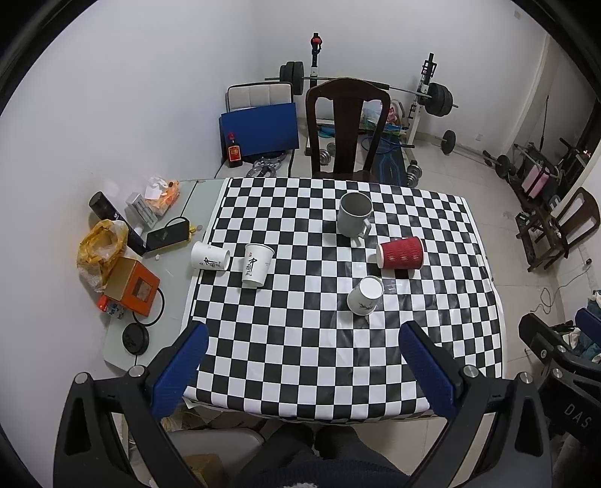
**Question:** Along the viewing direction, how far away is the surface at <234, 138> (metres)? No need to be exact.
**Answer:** Somewhere near 1.16 m.

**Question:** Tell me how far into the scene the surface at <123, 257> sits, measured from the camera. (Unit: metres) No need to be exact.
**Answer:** 0.46 m.

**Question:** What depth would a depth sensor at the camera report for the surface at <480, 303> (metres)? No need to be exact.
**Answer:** Maybe 0.51 m.

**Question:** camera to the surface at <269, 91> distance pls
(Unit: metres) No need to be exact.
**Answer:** Around 1.08 m.

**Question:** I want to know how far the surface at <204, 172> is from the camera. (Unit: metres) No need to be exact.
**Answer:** 1.06 m or so.

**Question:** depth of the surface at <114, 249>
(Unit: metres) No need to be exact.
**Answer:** 0.42 m or so.

